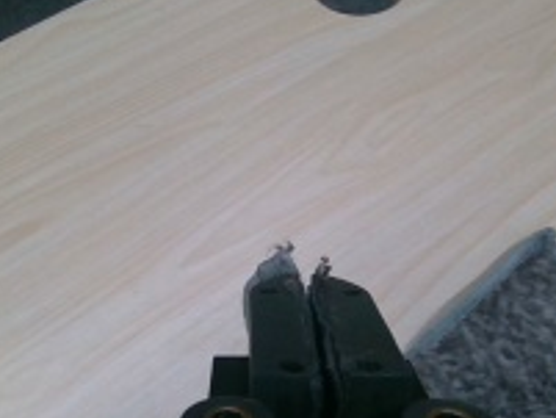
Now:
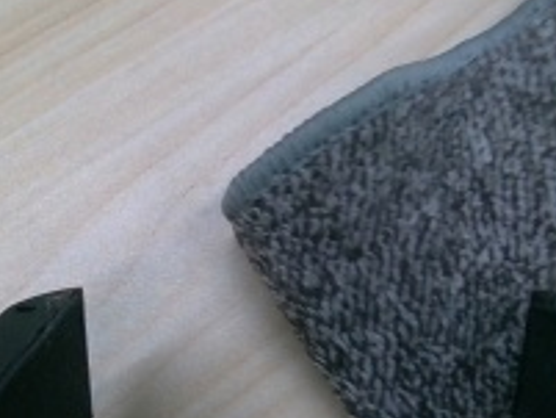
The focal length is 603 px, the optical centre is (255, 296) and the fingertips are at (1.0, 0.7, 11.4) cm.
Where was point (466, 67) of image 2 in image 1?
[428, 351]
